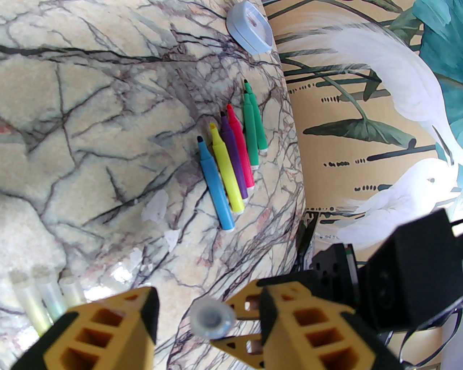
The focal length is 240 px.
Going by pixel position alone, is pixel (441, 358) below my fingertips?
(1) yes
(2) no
1
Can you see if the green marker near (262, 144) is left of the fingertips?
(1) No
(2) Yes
1
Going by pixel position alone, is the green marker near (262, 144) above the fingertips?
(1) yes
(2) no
1
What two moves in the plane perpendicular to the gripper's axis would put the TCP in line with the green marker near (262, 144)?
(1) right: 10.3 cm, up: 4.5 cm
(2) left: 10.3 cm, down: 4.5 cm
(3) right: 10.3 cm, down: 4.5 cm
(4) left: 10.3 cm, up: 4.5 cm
3
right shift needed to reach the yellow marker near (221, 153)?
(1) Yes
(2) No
1
